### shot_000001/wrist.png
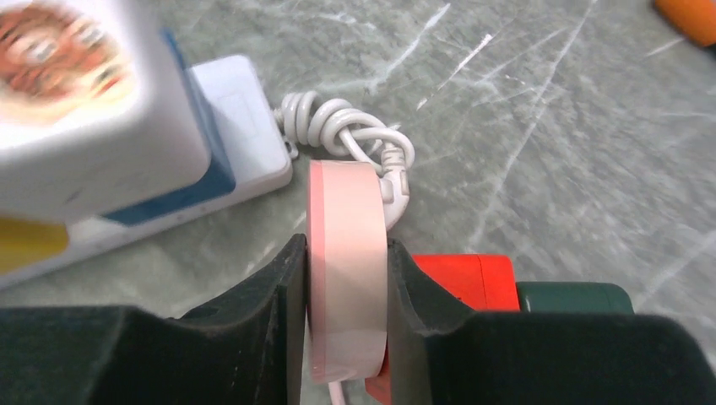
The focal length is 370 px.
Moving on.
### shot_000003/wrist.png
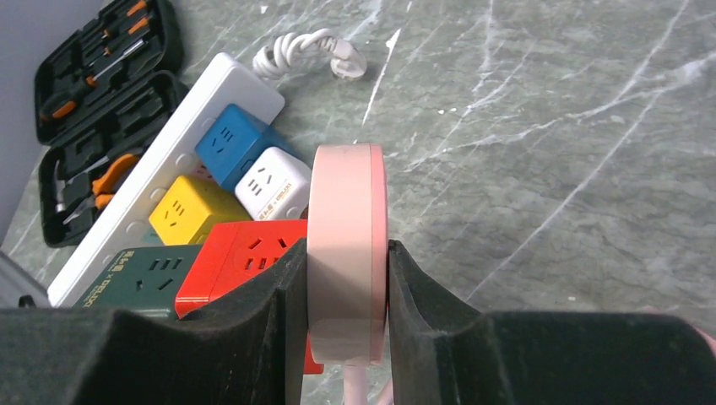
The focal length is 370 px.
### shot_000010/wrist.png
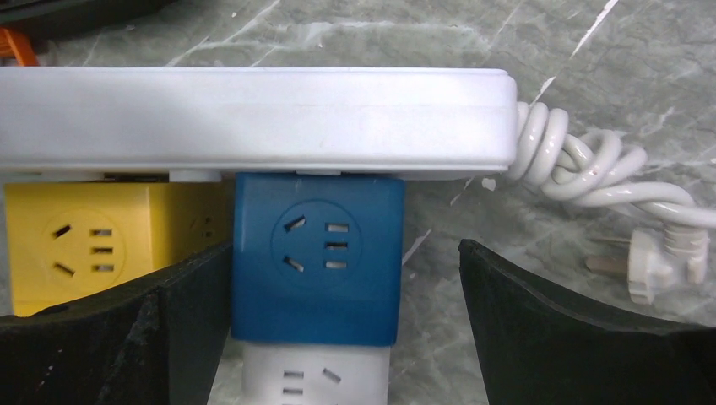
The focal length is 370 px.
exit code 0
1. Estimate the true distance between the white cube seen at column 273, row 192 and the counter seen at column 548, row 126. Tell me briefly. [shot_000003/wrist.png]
Close to 23 centimetres.
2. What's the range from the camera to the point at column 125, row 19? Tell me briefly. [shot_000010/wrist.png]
Roughly 20 centimetres from the viewpoint.
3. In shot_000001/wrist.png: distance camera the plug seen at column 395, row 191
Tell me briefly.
Around 19 centimetres.
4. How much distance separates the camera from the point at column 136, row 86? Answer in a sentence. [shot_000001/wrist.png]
It's about 8 centimetres away.
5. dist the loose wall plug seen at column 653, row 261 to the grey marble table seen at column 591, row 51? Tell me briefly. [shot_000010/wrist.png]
Around 10 centimetres.
